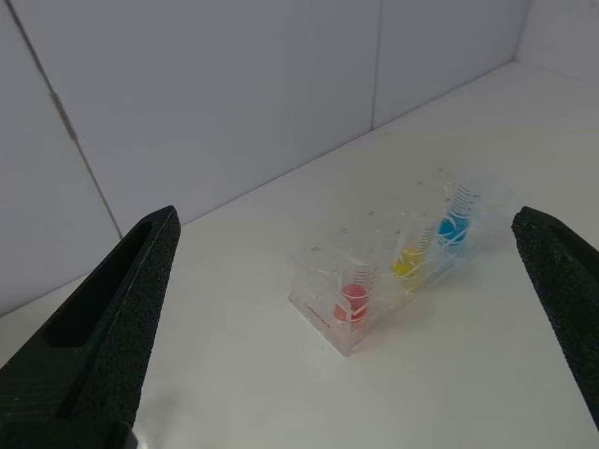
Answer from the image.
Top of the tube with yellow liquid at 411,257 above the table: 0.072 m
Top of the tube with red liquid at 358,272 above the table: 0.072 m
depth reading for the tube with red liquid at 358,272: 0.375 m
